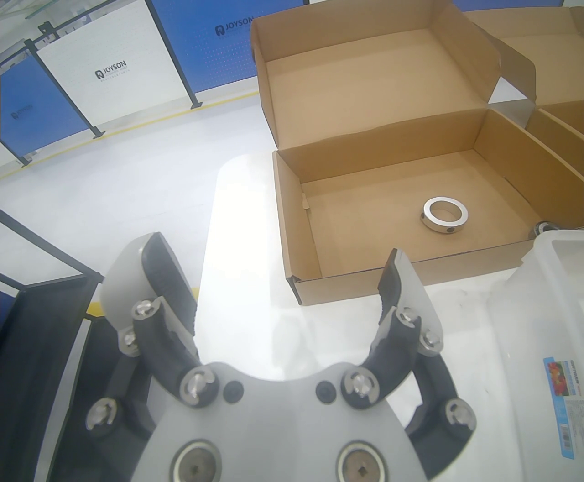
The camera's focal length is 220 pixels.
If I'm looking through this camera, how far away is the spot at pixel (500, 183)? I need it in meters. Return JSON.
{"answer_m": 0.284}
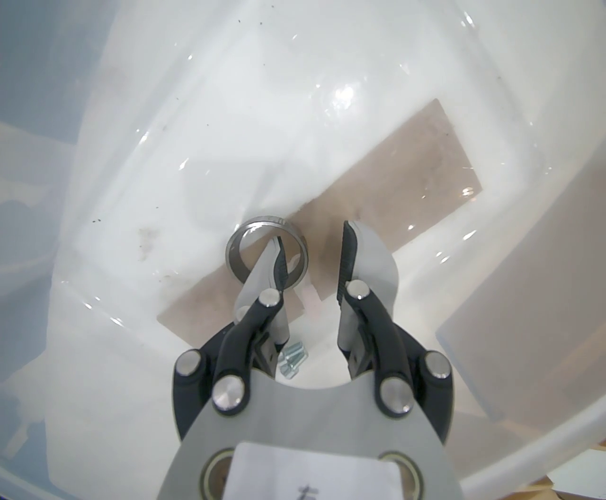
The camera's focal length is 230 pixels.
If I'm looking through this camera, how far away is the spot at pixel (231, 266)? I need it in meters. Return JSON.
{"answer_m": 0.135}
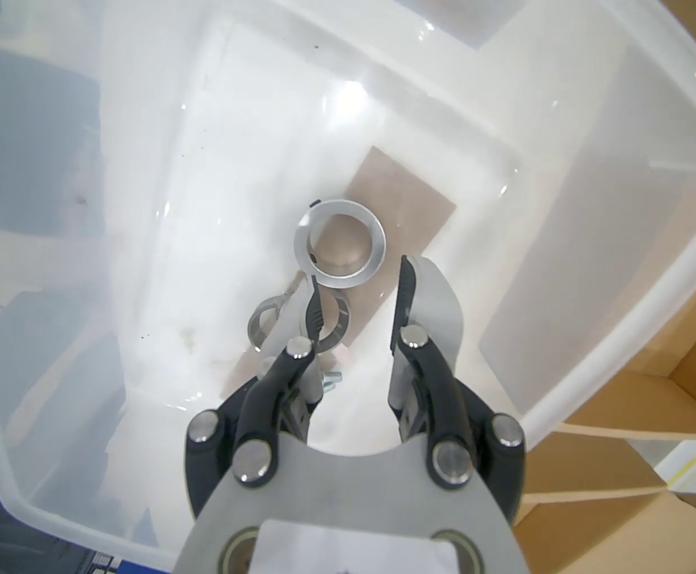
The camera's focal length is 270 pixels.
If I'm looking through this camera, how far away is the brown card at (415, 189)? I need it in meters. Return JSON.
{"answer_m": 0.153}
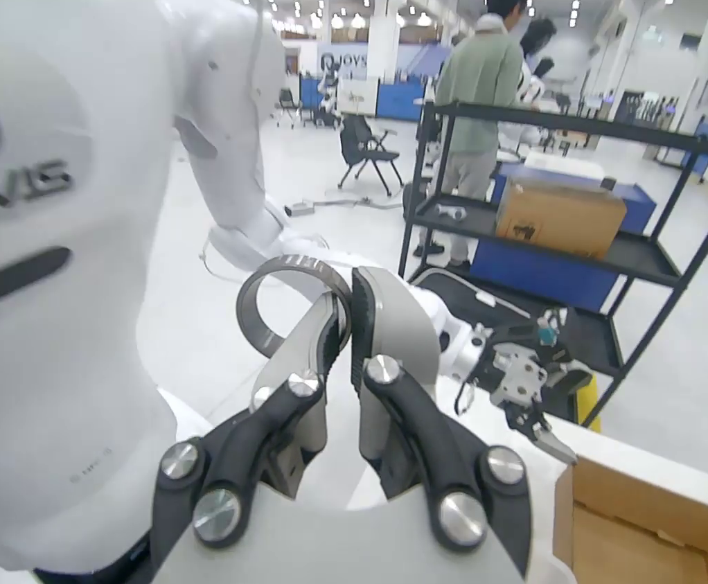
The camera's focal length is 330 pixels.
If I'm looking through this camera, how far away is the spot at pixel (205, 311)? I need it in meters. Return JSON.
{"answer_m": 1.814}
